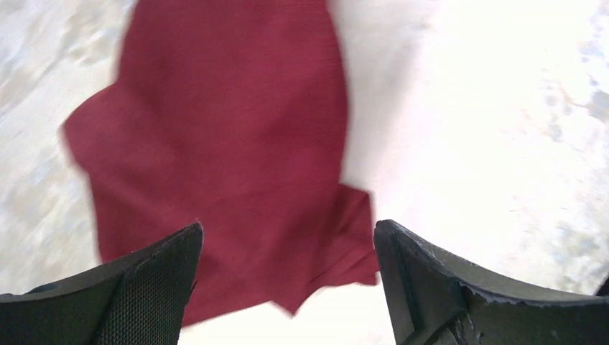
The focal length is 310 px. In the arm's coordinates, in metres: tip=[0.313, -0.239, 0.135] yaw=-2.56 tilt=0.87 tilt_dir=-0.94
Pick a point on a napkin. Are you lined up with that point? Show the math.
Napkin: at (230, 144)
Spot straight below the gripper: (307, 210)
Gap right in the image ~ -0.063 m
Gap up in the image ~ 0.055 m
Image right, in the arm's axes = (cos(yaw), sin(yaw)) = (cos(-2.56), sin(-2.56)) = (-0.836, -0.549)
Image up, in the arm's axes = (-sin(yaw), cos(yaw)) = (0.549, -0.836)
Move = gap right * image right + gap up * image up = -0.063 * (-0.836, -0.549) + 0.055 * (0.549, -0.836) = (0.083, -0.011) m
Target = tip + move = (0.313, -0.239) + (0.083, -0.011) = (0.396, -0.250) m
Length of the move = sqrt(0.083**2 + (-0.011)**2) = 0.084 m
Lined up (within 0.02 m)? 0.084 >= 0.02, so no
